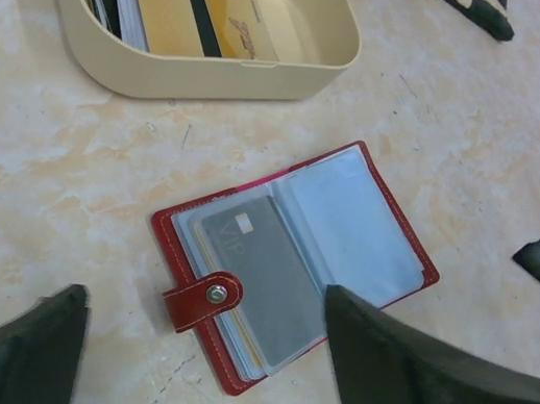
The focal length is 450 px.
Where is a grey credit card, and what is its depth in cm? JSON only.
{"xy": [253, 248], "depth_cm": 24.9}
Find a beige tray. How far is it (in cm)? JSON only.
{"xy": [309, 16], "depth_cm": 33.1}
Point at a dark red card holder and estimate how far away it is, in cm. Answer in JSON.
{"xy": [192, 309], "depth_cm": 21.2}
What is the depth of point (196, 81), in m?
0.250
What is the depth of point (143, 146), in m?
0.253
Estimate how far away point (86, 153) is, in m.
0.236
